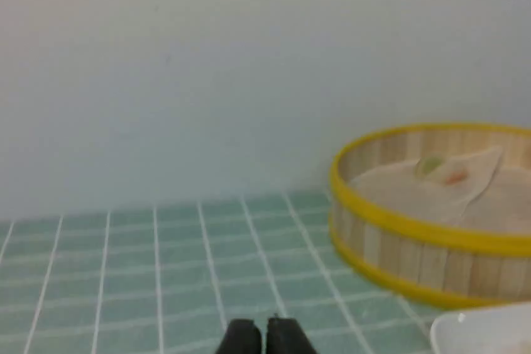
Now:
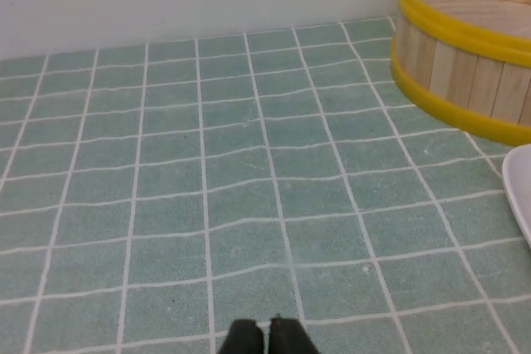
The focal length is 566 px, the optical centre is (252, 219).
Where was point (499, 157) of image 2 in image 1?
[429, 320]
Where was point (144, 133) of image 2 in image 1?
[104, 297]
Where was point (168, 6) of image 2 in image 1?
[131, 179]
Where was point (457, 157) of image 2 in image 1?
[393, 318]
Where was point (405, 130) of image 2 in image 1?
[345, 292]
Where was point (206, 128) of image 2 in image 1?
[163, 292]
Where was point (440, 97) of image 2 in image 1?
[373, 265]
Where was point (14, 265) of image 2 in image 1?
out of view
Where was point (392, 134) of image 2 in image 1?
[334, 297]
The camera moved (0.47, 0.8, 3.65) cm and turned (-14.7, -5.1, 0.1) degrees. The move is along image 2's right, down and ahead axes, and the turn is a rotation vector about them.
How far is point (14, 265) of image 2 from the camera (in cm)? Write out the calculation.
Same point in image 1: out of view, so can't triangulate
Depth by eye ~ 32.8 cm
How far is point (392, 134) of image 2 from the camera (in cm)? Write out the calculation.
Same point in image 1: (334, 297)
Lens distortion: small
Without the rotation = (334, 297) rotated by (14.7, 5.1, -0.1) degrees = (386, 151)
Shift in y = 151 - 134 = 17 px
Pixels from centre = 151 - 219 = -68 px
Depth = (focal length * move down - pixels from centre * move ahead) / shift = (566 * 0.8 - (-68) * 3.65) / 17 = (452.8 - (-248.2)) / 17 = 701 / 17 = 41.2 cm
